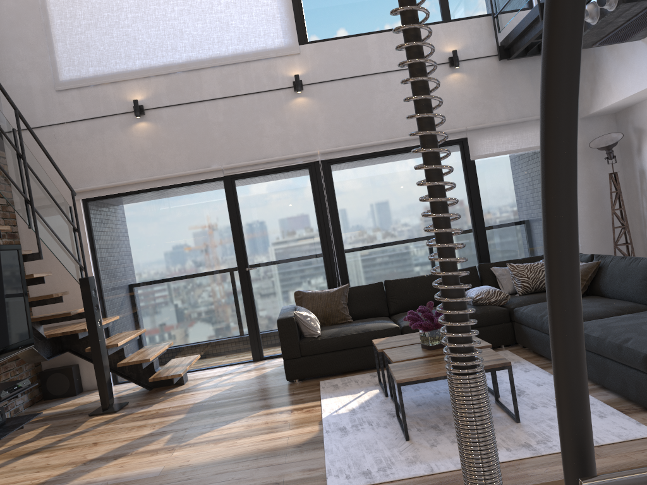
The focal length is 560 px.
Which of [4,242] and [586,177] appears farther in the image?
[586,177]

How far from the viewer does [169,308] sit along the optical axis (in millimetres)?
6106

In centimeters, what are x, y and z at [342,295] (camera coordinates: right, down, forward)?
(18, 43, 547)

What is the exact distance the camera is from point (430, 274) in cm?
567

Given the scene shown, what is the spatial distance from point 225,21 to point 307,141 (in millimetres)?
1538

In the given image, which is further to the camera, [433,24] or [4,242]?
[433,24]

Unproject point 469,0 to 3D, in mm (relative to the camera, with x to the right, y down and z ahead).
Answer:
(1593, -2738, 6128)

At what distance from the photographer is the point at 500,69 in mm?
6082

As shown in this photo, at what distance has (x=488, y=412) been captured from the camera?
1.14 ft

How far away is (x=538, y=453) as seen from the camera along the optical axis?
8.91 ft

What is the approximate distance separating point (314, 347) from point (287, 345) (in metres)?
0.24

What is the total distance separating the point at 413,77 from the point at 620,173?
21.8 ft

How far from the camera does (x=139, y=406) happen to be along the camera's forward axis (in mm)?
4959

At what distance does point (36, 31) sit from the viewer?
5.95 m

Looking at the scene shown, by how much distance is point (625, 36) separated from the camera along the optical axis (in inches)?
182

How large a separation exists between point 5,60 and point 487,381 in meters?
5.77

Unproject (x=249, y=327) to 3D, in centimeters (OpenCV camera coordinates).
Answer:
(-81, 83, 611)

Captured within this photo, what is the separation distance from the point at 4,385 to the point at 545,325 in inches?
148

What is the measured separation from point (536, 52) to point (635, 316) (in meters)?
3.50

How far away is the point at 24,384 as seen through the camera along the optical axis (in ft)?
11.9
